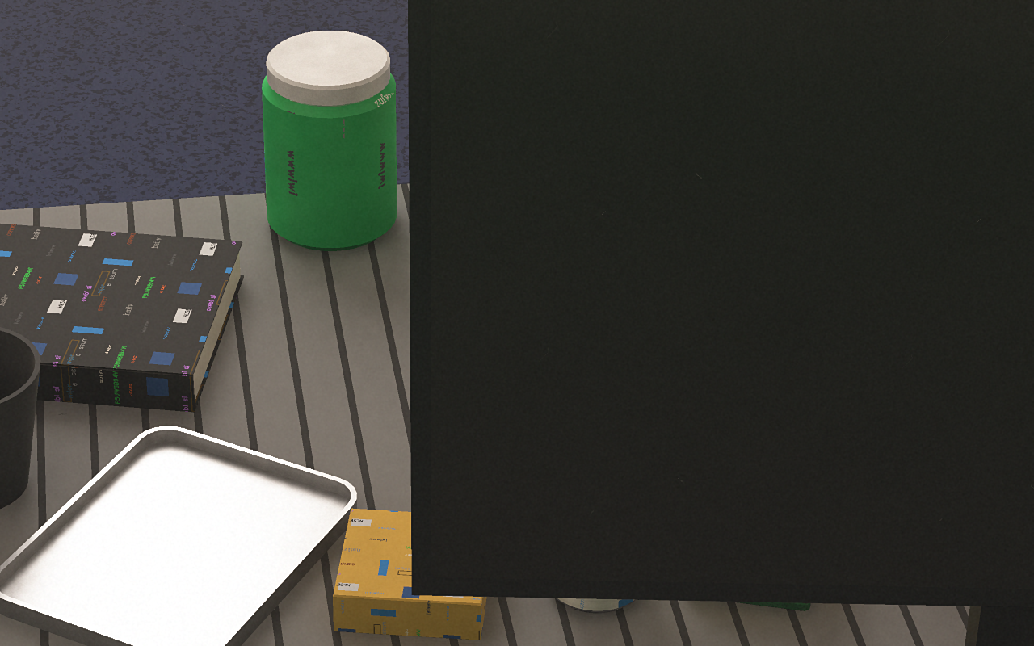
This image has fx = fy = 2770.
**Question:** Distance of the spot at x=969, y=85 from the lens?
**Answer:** Approx. 3.7 feet.

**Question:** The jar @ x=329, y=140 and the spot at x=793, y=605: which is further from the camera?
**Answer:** The jar @ x=329, y=140.

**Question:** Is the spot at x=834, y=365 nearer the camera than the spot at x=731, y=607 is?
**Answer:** Yep.

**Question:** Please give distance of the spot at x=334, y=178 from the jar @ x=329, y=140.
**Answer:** Approx. 0.1 feet.

